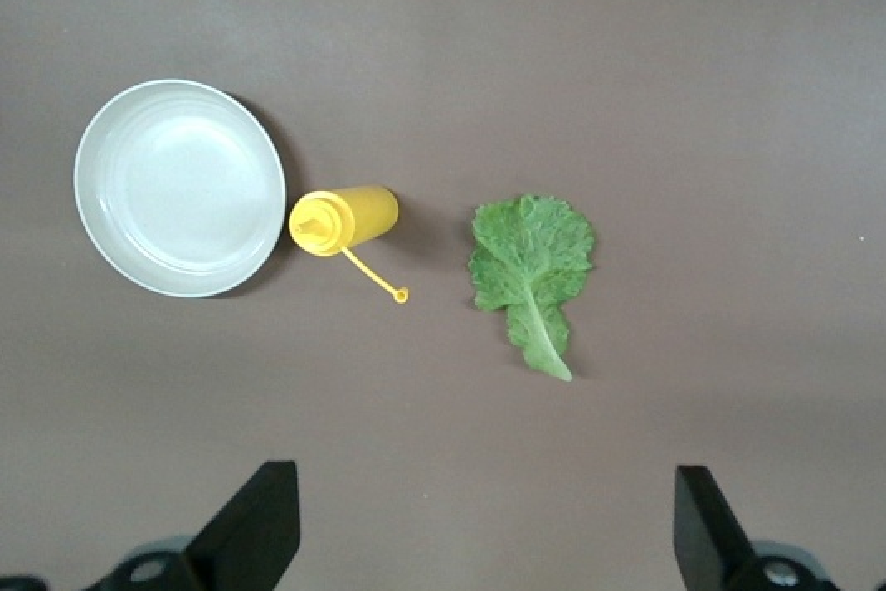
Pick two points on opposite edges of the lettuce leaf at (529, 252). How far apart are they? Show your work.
Physical span ~ 13.8 cm
Edge pixels: (514, 343), (540, 196)
Span in pixels = sqrt((540 - 514)**2 + (343 - 196)**2) = 149 px
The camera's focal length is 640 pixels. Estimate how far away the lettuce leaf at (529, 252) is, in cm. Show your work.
Depth = focal length * physical span / span in pixels = 640 * 13.8 / 149 = 59.3 cm
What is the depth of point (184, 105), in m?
0.586
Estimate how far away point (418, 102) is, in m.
0.588
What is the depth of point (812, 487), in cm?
63.0
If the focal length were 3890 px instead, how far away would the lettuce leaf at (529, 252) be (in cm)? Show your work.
Depth = focal length * physical span / span in pixels = 3890 * 13.8 / 149 = 360.3 cm
